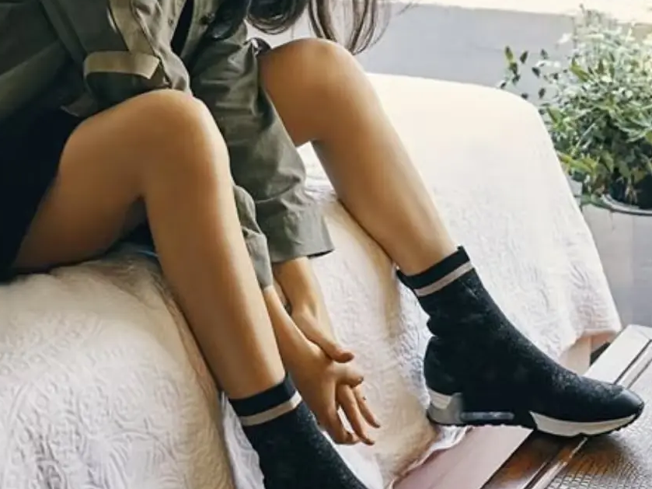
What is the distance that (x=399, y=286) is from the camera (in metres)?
1.65

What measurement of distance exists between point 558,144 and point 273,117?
981 millimetres

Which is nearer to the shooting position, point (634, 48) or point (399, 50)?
point (634, 48)

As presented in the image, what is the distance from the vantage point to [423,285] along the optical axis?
1.62m

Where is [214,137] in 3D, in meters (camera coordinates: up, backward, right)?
(0.10, -1.33, -0.10)

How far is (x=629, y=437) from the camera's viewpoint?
5.65 ft

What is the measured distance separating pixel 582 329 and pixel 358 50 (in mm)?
483

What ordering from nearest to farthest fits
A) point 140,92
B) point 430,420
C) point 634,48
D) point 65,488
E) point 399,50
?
point 65,488
point 140,92
point 430,420
point 634,48
point 399,50

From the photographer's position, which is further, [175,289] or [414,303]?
[414,303]

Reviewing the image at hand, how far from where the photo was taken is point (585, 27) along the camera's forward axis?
2.61m

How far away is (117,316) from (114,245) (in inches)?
7.6

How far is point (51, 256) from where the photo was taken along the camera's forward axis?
1435 millimetres

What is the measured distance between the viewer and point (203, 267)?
1.31 meters

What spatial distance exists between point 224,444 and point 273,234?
0.85 ft

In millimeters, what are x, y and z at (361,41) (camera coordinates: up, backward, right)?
(266, -1885, 47)

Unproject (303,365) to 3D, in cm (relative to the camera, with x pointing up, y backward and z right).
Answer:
(-12, -140, -2)

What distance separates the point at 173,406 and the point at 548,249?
0.79 m

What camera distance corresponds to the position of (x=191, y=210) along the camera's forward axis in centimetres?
131

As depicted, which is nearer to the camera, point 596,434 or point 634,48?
point 596,434

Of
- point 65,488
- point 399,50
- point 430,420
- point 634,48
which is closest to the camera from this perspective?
point 65,488

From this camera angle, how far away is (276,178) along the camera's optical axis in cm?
153

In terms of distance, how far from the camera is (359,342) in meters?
1.57

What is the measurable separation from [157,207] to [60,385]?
0.22 metres
